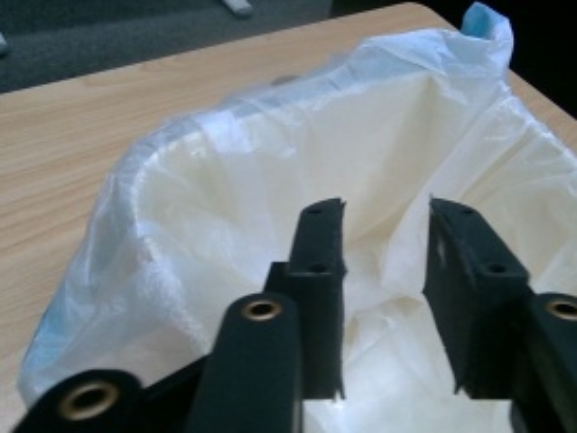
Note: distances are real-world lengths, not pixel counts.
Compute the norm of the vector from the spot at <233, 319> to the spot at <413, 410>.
19.4cm.
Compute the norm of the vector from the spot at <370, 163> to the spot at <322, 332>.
14.0cm.
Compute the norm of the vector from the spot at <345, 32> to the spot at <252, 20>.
126.1cm.
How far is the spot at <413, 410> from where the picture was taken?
22.8cm.
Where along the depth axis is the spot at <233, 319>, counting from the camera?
6.9cm.
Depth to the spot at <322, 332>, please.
7.9cm.
